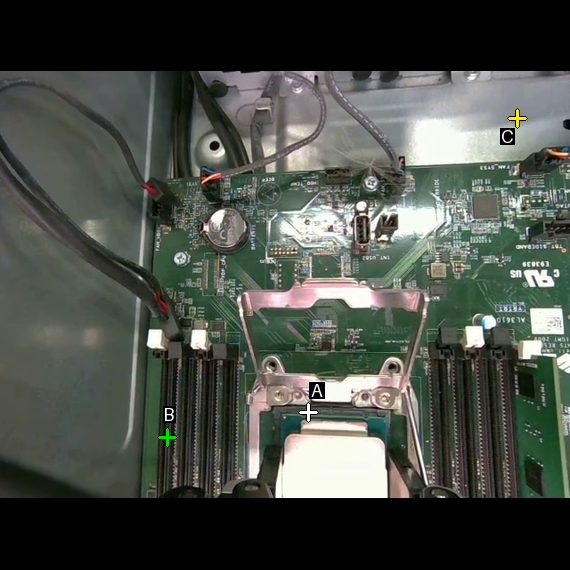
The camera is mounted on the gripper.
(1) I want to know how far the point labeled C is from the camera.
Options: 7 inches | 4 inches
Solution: 7 inches
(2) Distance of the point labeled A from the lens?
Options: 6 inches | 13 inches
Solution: 6 inches
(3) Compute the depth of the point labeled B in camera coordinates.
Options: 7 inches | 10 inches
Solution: 7 inches
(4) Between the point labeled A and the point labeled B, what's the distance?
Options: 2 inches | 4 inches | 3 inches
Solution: 3 inches
